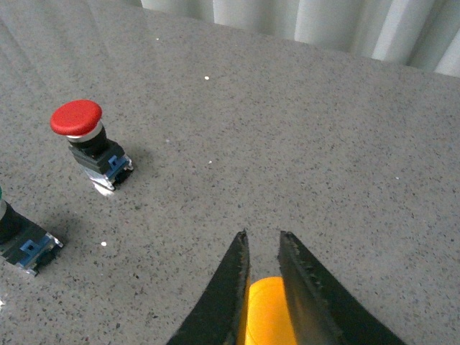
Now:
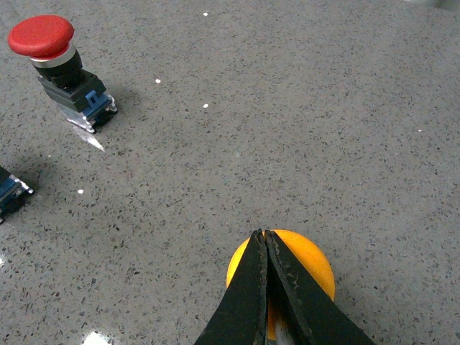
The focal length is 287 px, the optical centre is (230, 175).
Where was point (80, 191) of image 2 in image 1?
[104, 243]
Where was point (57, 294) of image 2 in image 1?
[86, 339]
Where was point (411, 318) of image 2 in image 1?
out of view
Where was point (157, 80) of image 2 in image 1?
[167, 140]
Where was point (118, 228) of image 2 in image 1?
[137, 277]
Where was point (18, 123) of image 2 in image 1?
[47, 183]
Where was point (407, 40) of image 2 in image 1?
[383, 96]
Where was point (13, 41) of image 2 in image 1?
[54, 124]
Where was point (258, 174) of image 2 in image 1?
[257, 223]
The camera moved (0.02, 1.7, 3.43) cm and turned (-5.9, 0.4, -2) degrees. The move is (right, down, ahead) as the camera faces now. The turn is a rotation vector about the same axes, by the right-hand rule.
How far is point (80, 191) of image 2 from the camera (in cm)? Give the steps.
Match in image 1: (104, 243)
Lens distortion: small
Without the rotation = (104, 243) rotated by (5.9, -0.4, 2) degrees = (102, 208)
Shift in x = 102 − 80 = 22 px
Pixels from centre = 102 − 230 = -128 px
Depth = (focal length × move right − pixels from centre × move ahead) / shift = (287 × 0.02 − (-128) × 3.43) / 22 = (5.74 − (-439.04)) / 22 = 444.78 / 22 = 20.2 cm
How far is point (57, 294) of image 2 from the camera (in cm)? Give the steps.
Match in image 1: (86, 339)
Lens distortion: small
Without the rotation = (86, 339) rotated by (5.9, -0.4, 2) degrees = (86, 298)
Shift in x = 86 − 57 = 29 px
Pixels from centre = 86 − 230 = -144 px
Depth = (focal length × move right − pixels from centre × move ahead) / shift = (287 × 0.02 − (-144) × 3.43) / 29 = (5.74 − (-493.92)) / 29 = 499.66 / 29 = 17.2 cm
